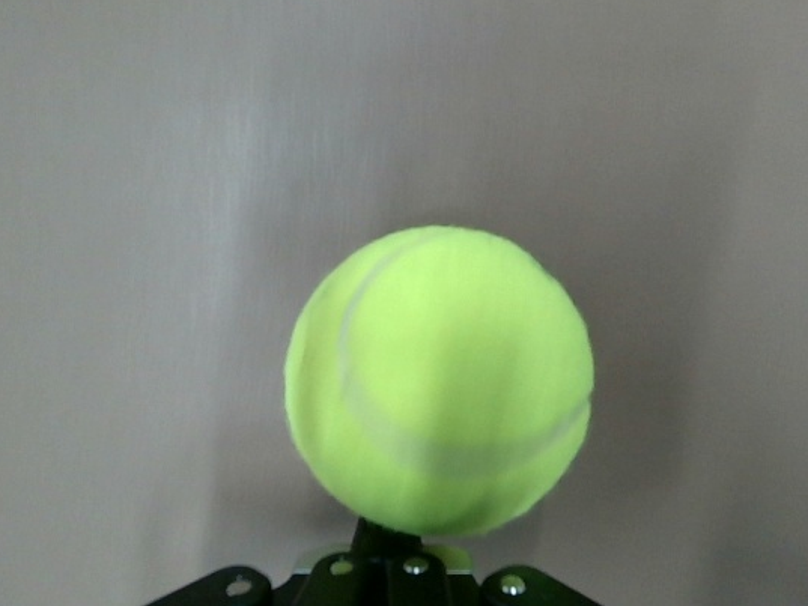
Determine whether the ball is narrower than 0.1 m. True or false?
true

